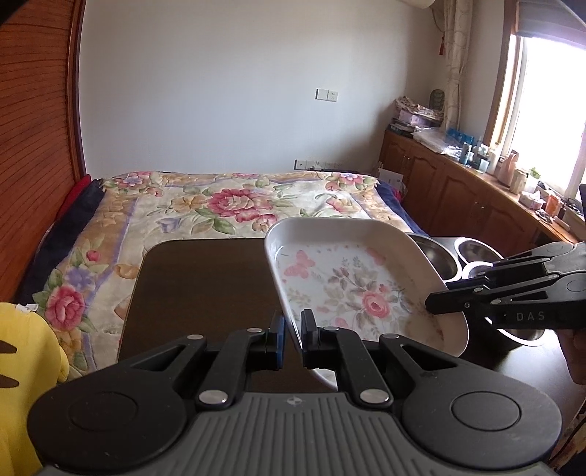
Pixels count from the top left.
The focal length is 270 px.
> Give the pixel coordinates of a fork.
I don't see a fork.
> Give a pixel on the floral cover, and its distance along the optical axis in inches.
[227, 198], 44.5 inches
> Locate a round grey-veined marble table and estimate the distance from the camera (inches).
This photo doesn't show any round grey-veined marble table.
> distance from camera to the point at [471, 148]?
Close to 61.7 inches.
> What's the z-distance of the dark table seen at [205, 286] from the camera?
About 13.5 inches from the camera.
